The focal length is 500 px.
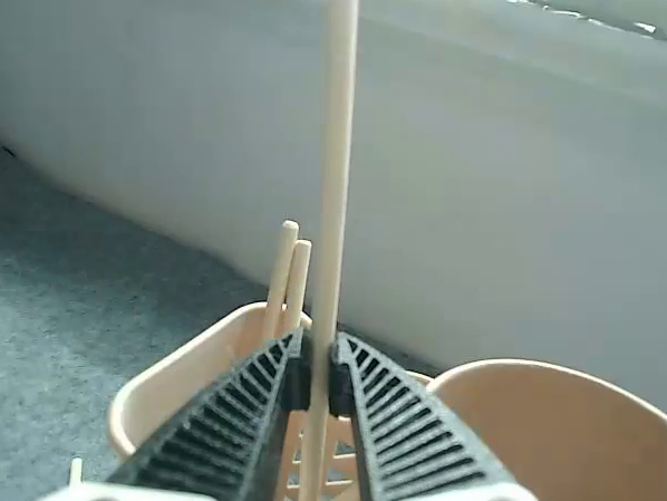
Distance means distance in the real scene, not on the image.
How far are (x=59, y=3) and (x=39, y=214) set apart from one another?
0.660 feet

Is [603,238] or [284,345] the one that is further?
[603,238]

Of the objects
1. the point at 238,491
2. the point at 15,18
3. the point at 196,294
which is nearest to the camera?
the point at 238,491

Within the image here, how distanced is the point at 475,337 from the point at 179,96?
13.05 inches

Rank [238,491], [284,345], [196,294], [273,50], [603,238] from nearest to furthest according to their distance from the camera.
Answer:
[238,491], [284,345], [603,238], [273,50], [196,294]

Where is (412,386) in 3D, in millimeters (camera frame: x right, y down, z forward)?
(16, 28, 103)

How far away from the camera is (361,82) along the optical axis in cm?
36.8

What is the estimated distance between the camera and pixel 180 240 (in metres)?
0.510

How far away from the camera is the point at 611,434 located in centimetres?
12.5

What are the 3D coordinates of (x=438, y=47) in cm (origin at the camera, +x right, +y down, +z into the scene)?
(7.0, -13.4, 33.1)

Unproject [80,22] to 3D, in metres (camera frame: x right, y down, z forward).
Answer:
(-0.237, -0.213, 0.479)

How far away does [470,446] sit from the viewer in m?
0.086

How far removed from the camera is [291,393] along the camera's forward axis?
11.4cm

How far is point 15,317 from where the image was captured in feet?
1.217

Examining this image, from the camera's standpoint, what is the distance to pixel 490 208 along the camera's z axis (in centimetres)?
35.7

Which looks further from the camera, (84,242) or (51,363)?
(84,242)

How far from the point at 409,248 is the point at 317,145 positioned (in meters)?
0.112

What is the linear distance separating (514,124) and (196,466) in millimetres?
306

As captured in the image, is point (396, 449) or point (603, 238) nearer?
point (396, 449)

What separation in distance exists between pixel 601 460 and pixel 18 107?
64.7 cm

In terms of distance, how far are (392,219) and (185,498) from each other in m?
0.338

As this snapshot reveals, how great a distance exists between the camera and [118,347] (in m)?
0.365

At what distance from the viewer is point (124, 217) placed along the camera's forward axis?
1.736ft
